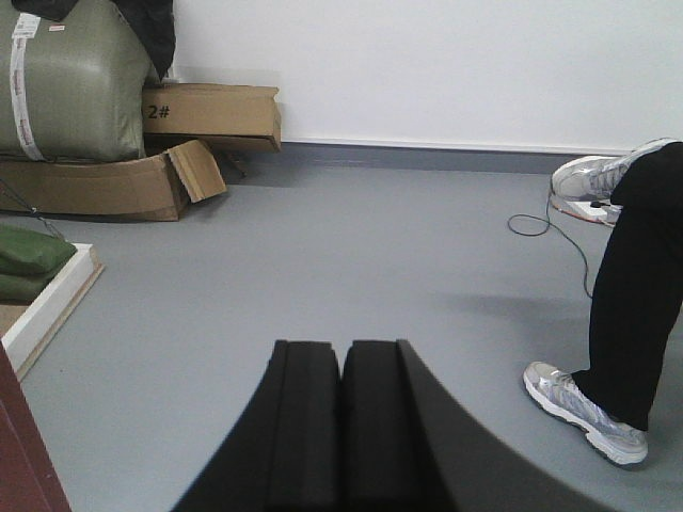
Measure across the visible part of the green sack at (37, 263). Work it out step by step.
Actual span ≈ 18.5 cm
Opposite edges: (37, 233), (37, 294)
Span in the image = 294 - 233 = 61 px
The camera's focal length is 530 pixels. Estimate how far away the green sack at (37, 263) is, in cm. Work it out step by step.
Depth = focal length × actual span / span in the image = 530 × 18.5 / 61 = 160.7 cm
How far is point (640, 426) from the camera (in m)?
1.096
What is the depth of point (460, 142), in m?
2.342
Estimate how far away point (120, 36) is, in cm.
185.9
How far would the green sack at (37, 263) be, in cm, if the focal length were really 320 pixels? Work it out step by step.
Depth = focal length × actual span / span in the image = 320 × 18.5 / 61 = 97.0 cm
